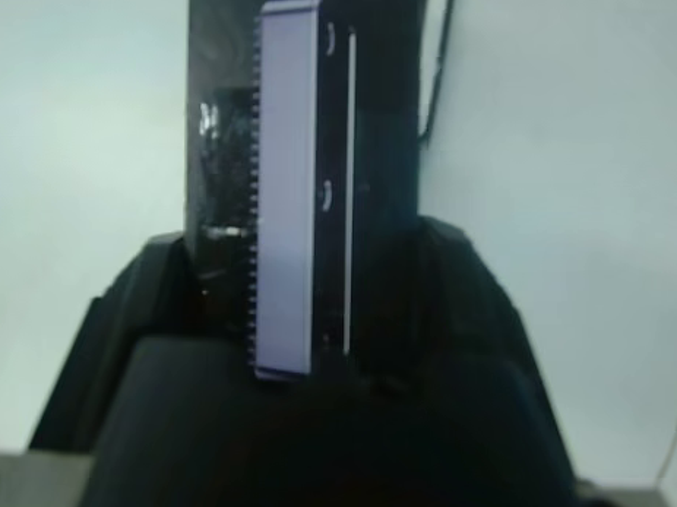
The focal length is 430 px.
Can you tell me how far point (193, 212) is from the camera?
0.318 feet

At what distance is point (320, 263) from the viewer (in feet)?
0.31

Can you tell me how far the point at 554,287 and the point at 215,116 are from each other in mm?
164

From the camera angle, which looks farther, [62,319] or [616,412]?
[616,412]

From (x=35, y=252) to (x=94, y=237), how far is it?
24 mm

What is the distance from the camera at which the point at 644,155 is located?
20.9 cm

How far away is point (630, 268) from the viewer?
0.668 feet

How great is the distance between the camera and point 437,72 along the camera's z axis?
0.635 ft

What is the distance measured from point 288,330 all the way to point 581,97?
0.19m

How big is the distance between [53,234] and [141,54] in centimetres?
8.4

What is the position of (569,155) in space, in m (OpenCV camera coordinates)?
(0.102, -0.043, 0.204)

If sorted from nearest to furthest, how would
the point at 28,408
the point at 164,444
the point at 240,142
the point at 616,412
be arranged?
1. the point at 164,444
2. the point at 240,142
3. the point at 28,408
4. the point at 616,412

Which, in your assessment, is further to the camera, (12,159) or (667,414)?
(667,414)

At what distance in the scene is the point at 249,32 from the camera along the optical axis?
9.8 cm

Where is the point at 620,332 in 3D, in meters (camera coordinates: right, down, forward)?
(0.123, 0.035, 0.201)

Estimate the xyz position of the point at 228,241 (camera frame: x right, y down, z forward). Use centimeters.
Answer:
(-2.5, -0.3, 9.6)

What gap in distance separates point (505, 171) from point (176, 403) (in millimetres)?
184

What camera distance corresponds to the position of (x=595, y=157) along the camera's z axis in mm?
206

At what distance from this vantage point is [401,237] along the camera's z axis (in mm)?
102

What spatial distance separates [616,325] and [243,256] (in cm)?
18.0

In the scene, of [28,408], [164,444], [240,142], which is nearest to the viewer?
[164,444]

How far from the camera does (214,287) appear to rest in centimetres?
9.5

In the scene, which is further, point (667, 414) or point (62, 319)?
point (667, 414)
